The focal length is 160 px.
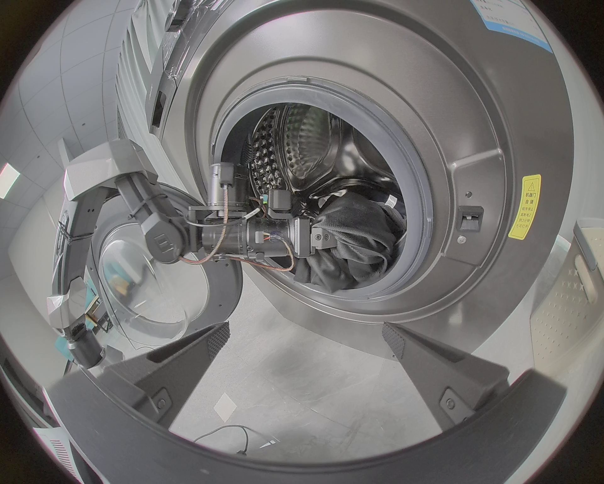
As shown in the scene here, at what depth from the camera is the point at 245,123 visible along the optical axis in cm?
17.0

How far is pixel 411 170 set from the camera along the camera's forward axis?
4.13 inches

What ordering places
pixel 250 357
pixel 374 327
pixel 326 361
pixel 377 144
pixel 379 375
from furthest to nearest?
pixel 250 357, pixel 326 361, pixel 379 375, pixel 374 327, pixel 377 144

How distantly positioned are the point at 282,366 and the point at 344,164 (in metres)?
0.673

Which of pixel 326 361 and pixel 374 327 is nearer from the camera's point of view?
pixel 374 327

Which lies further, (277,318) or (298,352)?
(277,318)

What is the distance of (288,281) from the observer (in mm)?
370

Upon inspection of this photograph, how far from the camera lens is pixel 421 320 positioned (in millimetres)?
201

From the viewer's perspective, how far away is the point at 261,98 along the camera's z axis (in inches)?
4.86

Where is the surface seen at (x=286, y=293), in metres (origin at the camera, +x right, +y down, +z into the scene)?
(-0.041, 0.133, 0.414)

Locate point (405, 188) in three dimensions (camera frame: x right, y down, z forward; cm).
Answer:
(8.4, -4.3, 11.6)

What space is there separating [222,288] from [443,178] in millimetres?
428

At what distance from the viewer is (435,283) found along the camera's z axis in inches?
6.10

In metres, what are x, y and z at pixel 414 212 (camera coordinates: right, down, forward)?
(0.097, -0.026, 0.123)

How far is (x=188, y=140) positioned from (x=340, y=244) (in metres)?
0.302

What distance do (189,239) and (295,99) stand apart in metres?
0.194

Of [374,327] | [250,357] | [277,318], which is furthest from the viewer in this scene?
[277,318]

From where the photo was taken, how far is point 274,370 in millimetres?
485

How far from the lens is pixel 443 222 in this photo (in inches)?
4.52

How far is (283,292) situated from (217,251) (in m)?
0.263

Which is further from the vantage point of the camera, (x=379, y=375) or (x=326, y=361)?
(x=326, y=361)

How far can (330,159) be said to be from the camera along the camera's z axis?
410 mm

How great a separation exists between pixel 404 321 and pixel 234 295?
0.368 m
